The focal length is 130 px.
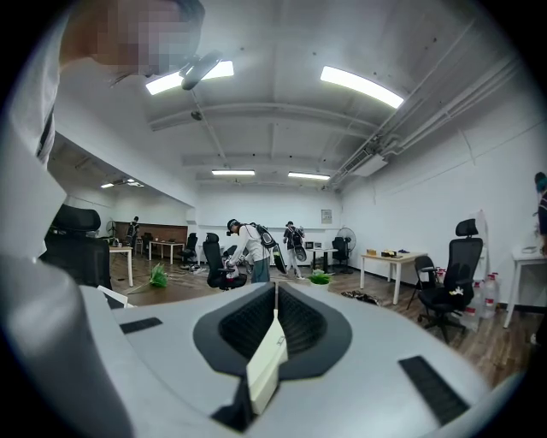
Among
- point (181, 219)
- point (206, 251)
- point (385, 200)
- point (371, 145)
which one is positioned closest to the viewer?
point (206, 251)

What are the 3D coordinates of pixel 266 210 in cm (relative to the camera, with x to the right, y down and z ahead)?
(-38.0, -29.8, 453.2)

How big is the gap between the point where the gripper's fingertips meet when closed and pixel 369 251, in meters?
2.910

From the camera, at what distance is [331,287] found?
2.477 m

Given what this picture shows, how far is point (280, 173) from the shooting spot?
4.225m

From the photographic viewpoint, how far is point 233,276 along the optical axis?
5.561ft

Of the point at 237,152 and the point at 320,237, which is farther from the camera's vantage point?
the point at 320,237

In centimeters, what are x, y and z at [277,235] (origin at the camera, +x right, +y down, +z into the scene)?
(1.3, 57.3, 446.9)

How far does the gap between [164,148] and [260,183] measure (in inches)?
123.60

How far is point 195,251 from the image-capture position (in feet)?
13.236

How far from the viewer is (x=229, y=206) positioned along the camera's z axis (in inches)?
176.71

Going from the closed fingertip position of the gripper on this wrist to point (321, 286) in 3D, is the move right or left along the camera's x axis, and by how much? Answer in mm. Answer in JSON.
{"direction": "right", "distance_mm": 244}

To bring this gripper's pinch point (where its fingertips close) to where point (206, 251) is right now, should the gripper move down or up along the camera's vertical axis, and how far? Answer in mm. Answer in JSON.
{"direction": "down", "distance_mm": 407}

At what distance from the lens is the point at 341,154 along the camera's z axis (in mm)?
3138

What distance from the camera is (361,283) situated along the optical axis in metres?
2.228

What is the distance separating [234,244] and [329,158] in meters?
4.140

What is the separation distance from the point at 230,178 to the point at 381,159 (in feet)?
14.724

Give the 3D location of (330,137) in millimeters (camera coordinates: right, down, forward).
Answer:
(1261, -1941, 2627)

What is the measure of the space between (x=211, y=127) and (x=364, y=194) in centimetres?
434.9

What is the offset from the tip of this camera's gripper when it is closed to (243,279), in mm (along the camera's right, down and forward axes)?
(-503, 852, 1703)

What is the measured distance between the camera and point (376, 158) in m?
2.273

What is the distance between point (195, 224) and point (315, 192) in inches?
184.17

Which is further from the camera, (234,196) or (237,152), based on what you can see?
(234,196)

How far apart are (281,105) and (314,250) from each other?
3500 millimetres

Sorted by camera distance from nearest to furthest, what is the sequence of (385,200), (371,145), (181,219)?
(371,145), (385,200), (181,219)

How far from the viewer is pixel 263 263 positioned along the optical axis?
1653 mm

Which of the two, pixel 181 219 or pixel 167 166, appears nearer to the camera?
pixel 167 166
